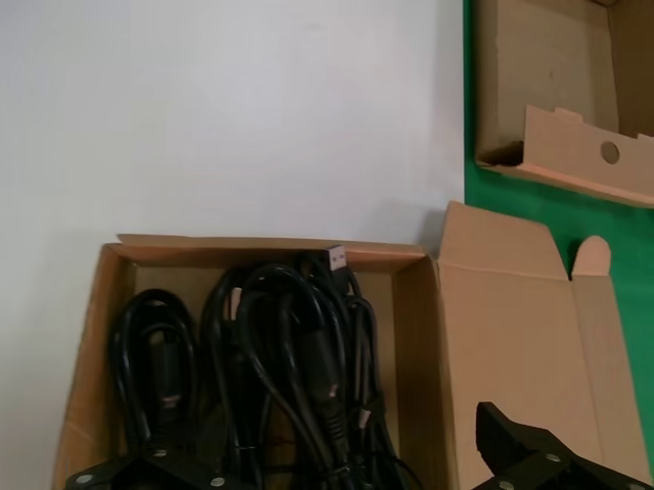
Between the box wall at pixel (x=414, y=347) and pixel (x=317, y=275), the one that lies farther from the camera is the box wall at pixel (x=414, y=347).
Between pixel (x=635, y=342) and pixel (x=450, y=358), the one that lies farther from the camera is pixel (x=635, y=342).
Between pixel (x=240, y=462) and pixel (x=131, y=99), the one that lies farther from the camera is pixel (x=131, y=99).
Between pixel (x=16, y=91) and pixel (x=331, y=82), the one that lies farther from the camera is pixel (x=331, y=82).
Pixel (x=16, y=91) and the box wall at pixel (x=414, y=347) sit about 30 centimetres from each other.
